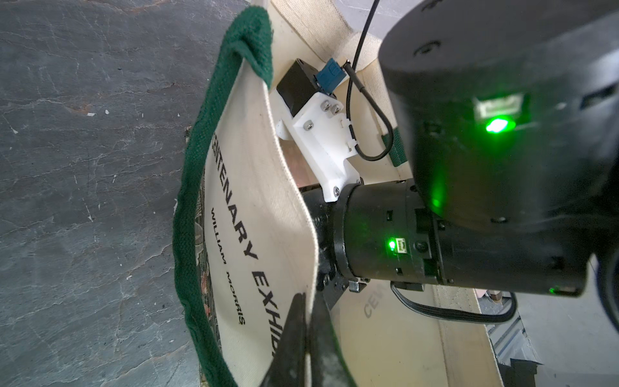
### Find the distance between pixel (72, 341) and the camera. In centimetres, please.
Close to 19.4 centimetres.

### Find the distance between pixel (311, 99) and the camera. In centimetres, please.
Estimated at 13.7 centimetres.

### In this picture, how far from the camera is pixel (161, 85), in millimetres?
The camera is 293 millimetres from pixel (161, 85).

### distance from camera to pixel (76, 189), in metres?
Around 0.222 metres.

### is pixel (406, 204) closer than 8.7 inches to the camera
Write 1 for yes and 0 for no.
1

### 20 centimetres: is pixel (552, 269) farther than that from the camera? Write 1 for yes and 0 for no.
0

